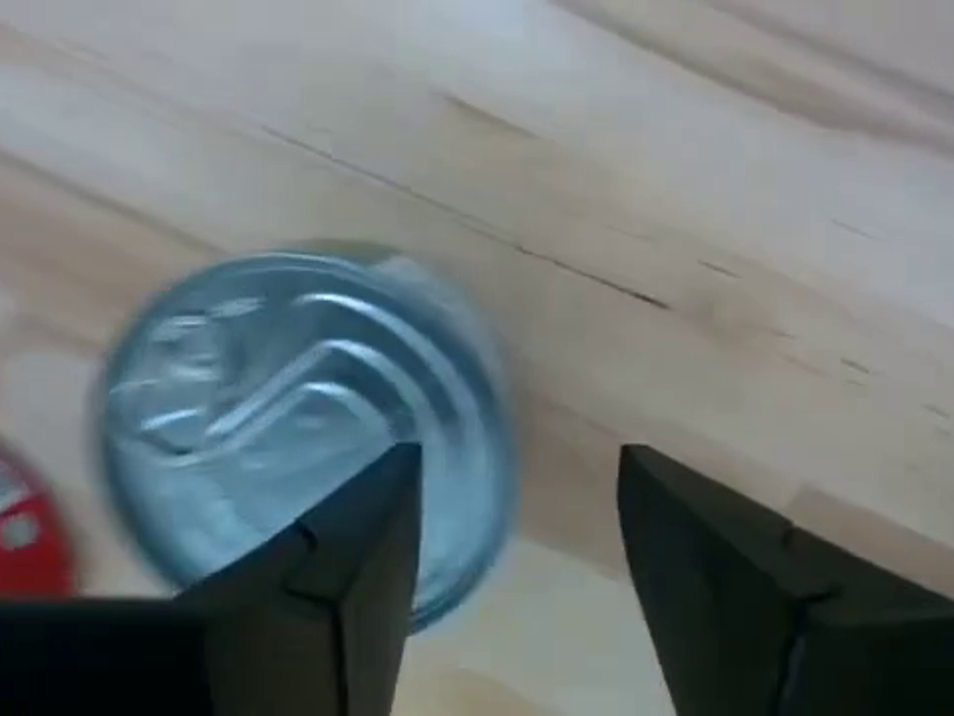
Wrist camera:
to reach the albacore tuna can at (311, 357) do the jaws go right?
no
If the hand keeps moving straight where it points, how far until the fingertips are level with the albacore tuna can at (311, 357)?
around 3 cm
